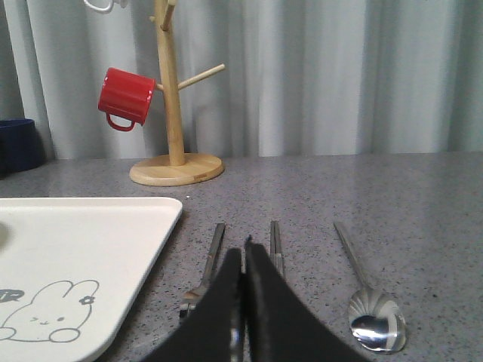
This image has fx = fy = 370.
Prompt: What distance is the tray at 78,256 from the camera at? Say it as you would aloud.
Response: thirty-five centimetres

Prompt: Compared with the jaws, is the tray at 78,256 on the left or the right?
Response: left

